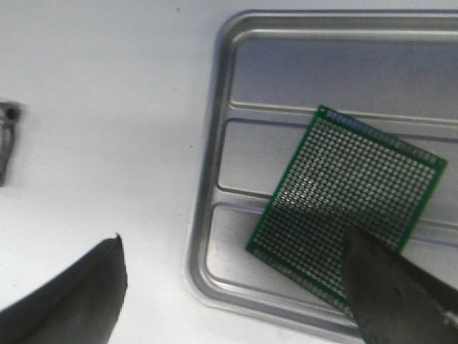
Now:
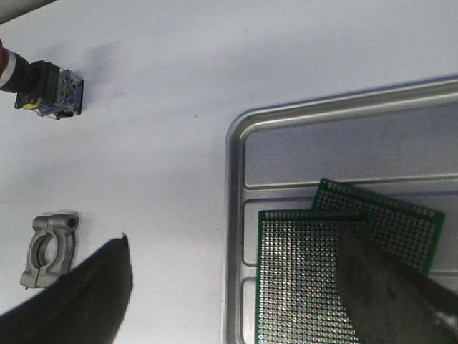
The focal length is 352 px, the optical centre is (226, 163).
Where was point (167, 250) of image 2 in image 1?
[128, 162]
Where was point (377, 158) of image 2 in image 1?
[387, 90]
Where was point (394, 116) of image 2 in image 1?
[416, 46]
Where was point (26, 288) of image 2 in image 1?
out of view
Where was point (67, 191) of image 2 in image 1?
[7, 77]
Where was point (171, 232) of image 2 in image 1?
[135, 143]
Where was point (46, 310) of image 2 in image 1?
on the gripper
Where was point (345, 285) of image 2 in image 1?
on the gripper
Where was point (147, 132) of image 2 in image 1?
[115, 18]
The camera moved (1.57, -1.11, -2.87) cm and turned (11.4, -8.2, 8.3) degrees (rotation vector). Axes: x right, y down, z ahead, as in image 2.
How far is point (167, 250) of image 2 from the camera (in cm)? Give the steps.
In image 1: (128, 162)
Lens distortion: small
Corrected for the turn = (128, 162) rotated by (-11.4, 8.2, -8.3) degrees = (185, 242)
Disparity in x = 185 - 167 = 18 px
Pixels from centre = 185 - 226 = -41 px
Depth = (focal length * move right - pixels from centre * move ahead) / disparity = (352 * 1.57 - (-41) * (-2.87)) / 18 = (552.64 - 117.67) / 18 = 434.97 / 18 = 24.2 cm
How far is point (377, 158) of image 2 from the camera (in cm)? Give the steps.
In image 1: (387, 90)
Lens distortion: small
Corrected for the turn = (387, 90) rotated by (-11.4, 8.2, -8.3) degrees = (439, 131)
Disparity in x = 439 - 377 = 62 px
Pixels from centre = 439 - 226 = 213 px
Depth = (focal length * move right - pixels from centre * move ahead) / disparity = (352 * 1.57 - 213 * (-2.87)) / 62 = (552.64 - (-611.31)) / 62 = 1163.95 / 62 = 18.8 cm
